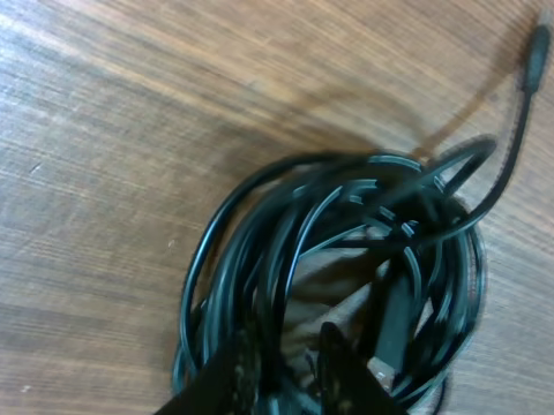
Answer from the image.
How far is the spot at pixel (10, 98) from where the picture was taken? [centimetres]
~9.0 centimetres

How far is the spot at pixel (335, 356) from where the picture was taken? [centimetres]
~7.6 centimetres

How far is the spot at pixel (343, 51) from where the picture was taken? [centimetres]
~11.1 centimetres

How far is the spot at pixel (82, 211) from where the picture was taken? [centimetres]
~10.0 centimetres

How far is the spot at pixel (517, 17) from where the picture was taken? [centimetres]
~12.6 centimetres

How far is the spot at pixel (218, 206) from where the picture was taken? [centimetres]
~11.1 centimetres

